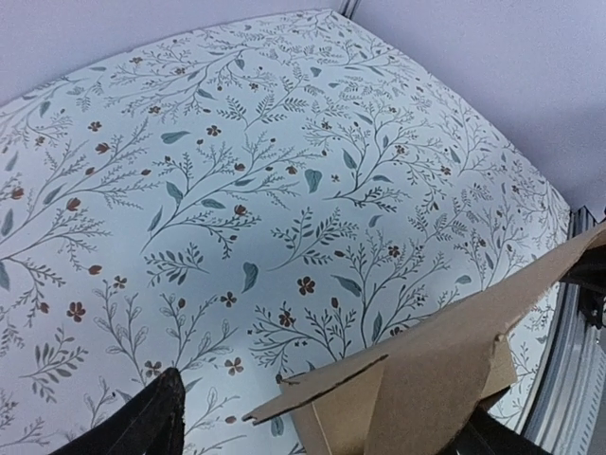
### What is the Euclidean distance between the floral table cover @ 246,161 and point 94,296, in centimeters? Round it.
20

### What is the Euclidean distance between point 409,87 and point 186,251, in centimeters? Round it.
48

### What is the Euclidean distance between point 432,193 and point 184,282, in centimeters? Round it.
31

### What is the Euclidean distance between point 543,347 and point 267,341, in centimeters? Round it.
35

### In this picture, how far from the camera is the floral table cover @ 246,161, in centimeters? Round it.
34

